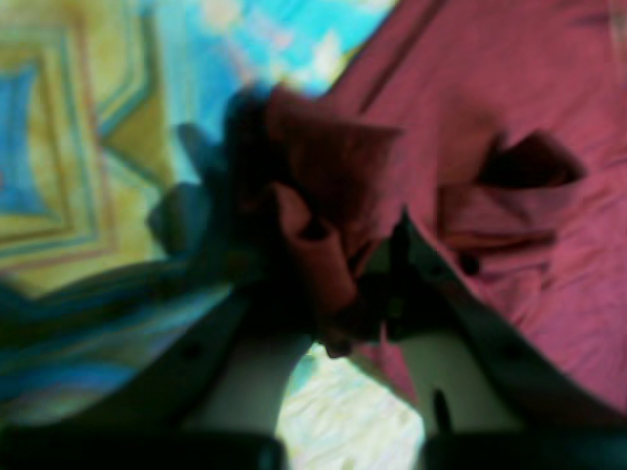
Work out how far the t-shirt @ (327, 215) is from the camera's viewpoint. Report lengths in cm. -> about 9.2 cm
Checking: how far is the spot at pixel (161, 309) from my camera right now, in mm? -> about 93 mm
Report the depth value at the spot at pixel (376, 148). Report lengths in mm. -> about 86 mm
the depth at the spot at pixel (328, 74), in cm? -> about 11.4 cm
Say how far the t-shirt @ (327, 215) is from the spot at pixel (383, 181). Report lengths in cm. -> about 1.7 cm
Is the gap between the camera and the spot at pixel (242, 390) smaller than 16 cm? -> yes
